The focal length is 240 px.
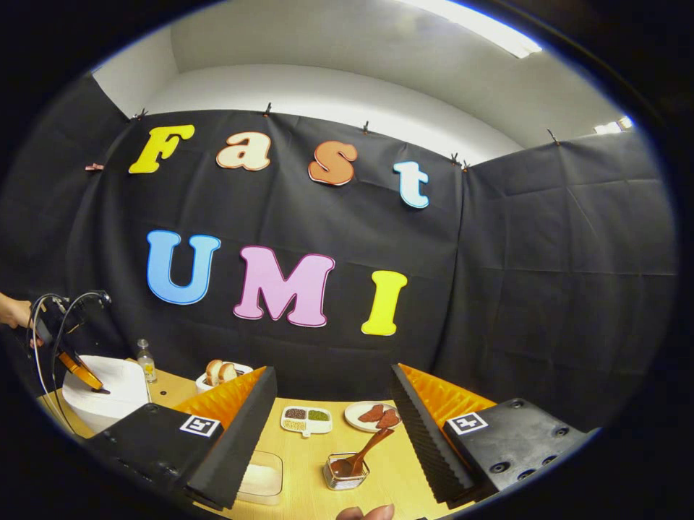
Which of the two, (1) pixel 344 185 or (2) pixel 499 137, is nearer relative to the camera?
(1) pixel 344 185

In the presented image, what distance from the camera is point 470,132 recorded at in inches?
54.08

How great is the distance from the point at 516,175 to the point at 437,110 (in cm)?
97.4

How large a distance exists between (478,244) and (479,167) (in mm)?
532

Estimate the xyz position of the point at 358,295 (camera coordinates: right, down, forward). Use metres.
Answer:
(0.046, 0.160, 0.922)

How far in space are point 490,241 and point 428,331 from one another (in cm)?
57.0

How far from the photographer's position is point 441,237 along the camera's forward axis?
3.559ft

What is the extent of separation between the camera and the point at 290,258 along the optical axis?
0.862 metres

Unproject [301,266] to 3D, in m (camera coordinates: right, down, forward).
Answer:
(-0.171, 0.029, 0.867)

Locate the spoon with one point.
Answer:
(376, 439)

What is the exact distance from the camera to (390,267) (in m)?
0.973

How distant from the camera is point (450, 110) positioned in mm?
1367

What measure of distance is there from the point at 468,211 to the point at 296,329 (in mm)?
1076

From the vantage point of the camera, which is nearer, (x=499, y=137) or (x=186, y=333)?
(x=186, y=333)

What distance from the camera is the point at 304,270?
86.8cm

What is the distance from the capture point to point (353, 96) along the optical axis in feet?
3.718

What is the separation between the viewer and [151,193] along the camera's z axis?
65.2cm

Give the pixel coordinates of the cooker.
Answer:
[103,393]

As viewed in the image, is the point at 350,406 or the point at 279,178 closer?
the point at 350,406
